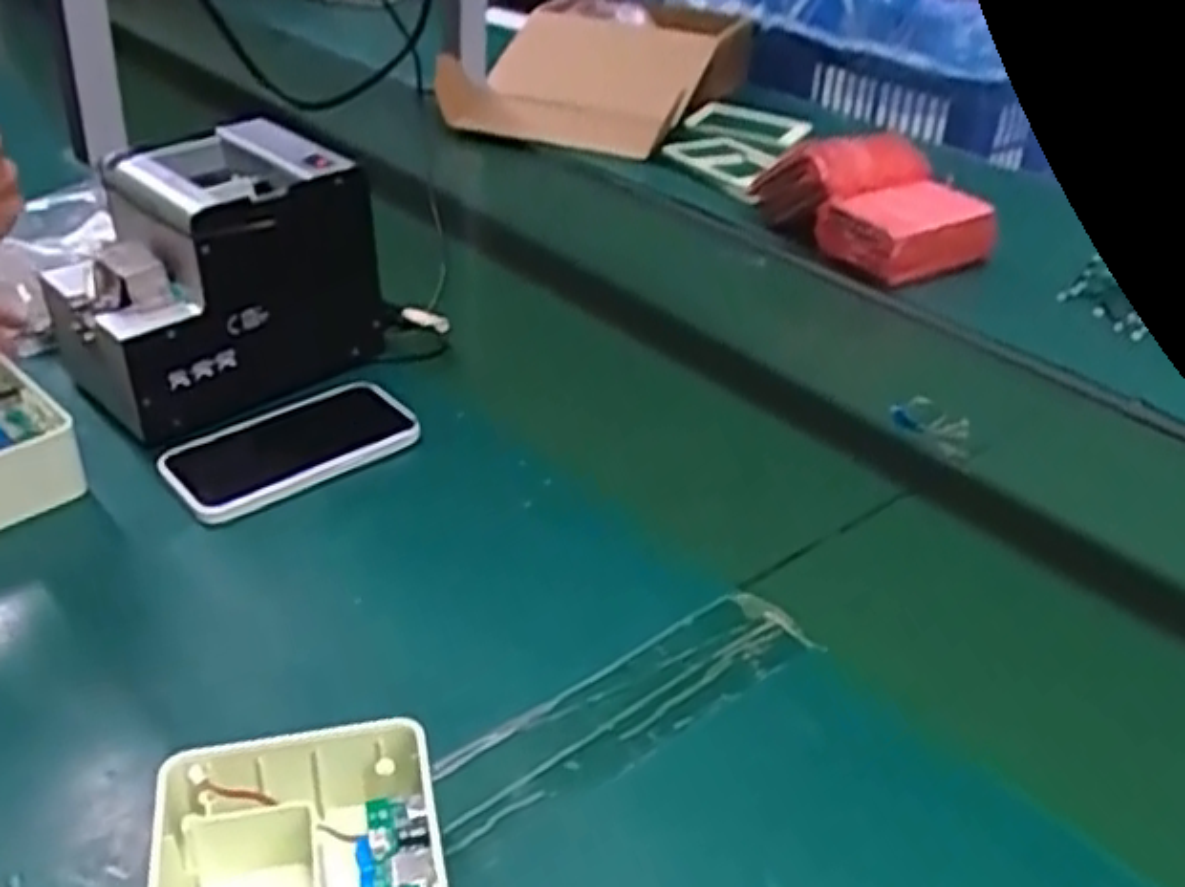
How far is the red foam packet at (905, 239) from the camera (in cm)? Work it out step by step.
Endpoints: (820, 253), (996, 214)
Physical span ≈ 16.3 cm
Span in pixels = √((996 − 820)² + (253 − 214)²) = 180 px
Focal length ≈ 1140 px
Distance = focal length × physical span / span in pixels = 1140 × 16.3 / 180 = 103.2 cm
